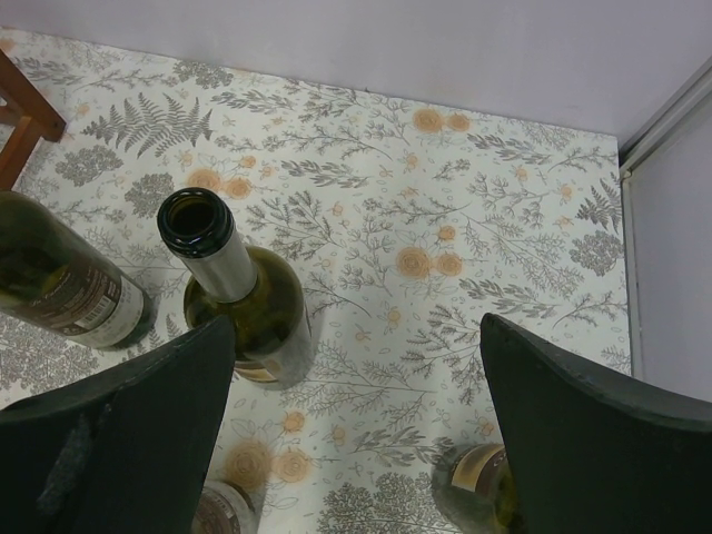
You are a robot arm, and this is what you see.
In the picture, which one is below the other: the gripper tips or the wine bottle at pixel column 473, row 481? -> the wine bottle at pixel column 473, row 481
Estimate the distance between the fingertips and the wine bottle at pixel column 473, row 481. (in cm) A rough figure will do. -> about 19 centimeters
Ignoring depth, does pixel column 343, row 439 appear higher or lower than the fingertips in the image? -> lower
